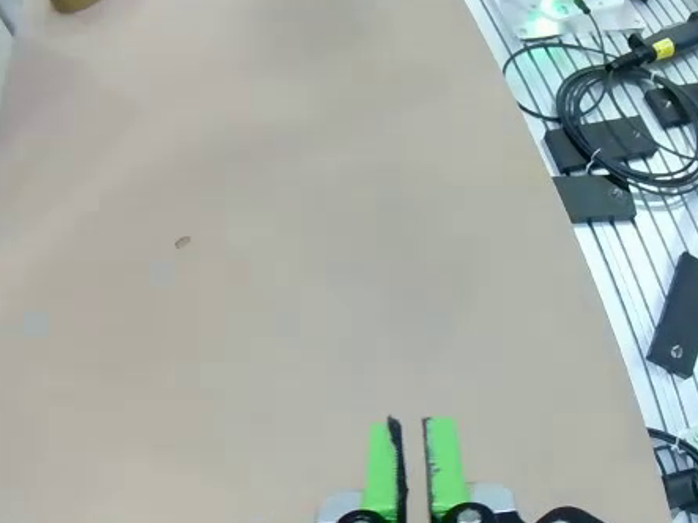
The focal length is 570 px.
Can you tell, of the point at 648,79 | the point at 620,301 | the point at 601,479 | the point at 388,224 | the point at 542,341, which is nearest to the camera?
the point at 601,479

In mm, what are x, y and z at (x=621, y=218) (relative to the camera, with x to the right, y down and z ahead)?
(335, -57, 649)

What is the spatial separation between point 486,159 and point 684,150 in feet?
1.242

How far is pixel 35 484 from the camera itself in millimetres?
432

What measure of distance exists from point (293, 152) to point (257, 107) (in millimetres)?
72

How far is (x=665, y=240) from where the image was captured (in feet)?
2.116

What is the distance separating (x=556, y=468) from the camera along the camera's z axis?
41.6 cm

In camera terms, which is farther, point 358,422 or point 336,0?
point 336,0

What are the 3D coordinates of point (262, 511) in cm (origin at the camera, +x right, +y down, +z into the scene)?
(-7.0, 19.6, 41.8)

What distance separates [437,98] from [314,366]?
0.298 metres

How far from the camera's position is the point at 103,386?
0.466 meters

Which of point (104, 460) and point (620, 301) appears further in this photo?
point (620, 301)

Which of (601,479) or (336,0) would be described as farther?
(336,0)

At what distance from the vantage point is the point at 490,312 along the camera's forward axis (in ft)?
1.551

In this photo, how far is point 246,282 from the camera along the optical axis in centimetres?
49.6

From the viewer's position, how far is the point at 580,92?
727 mm

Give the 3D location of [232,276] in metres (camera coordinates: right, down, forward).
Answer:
(-0.104, 0.013, 0.500)

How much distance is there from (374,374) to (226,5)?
481mm

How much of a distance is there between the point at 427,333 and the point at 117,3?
23.19 inches

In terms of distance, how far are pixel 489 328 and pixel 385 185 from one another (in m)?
0.164

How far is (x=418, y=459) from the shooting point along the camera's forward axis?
428 mm

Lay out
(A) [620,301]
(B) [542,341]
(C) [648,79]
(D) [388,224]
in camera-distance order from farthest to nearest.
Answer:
(C) [648,79]
(A) [620,301]
(D) [388,224]
(B) [542,341]

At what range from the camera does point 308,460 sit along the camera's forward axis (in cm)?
43.2
